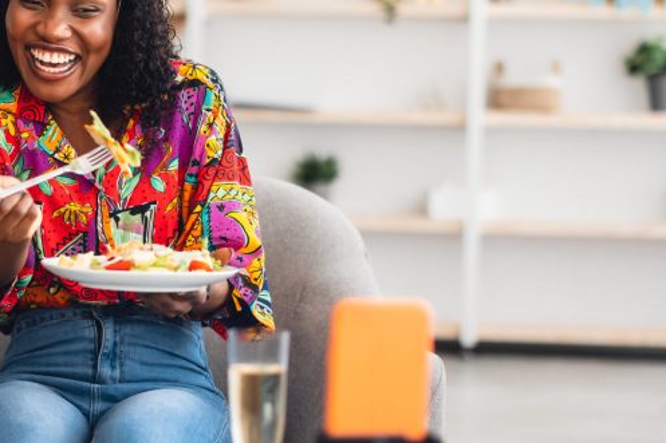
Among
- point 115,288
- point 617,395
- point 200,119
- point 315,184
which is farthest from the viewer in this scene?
point 315,184

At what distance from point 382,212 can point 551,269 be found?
722 mm

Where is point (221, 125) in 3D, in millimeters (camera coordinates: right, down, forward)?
(-156, -135, 1921)

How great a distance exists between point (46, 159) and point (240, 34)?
3.83 metres

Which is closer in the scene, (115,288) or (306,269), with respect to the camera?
(115,288)

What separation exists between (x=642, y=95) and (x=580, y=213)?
524 mm

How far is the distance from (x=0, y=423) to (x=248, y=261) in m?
0.40

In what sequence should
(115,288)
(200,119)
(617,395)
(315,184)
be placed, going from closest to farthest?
1. (115,288)
2. (200,119)
3. (617,395)
4. (315,184)

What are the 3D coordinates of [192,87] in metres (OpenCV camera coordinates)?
(-0.20, -0.19, 1.93)

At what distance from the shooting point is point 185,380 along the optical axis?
1.78m

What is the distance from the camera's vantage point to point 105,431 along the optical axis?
158 cm

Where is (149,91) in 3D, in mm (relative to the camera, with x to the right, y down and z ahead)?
(-253, -179, 1884)

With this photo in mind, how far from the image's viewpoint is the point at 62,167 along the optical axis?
167 centimetres

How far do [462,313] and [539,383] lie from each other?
67cm

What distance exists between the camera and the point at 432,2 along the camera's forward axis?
542 centimetres

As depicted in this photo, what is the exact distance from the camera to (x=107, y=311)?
178 centimetres

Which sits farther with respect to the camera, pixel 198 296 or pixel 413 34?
pixel 413 34

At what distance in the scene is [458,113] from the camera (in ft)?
17.6

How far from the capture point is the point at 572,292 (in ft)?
18.3

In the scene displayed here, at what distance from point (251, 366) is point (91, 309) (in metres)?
0.74

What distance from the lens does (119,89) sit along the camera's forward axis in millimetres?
1884

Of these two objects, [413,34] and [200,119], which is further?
[413,34]

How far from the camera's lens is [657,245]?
554 cm
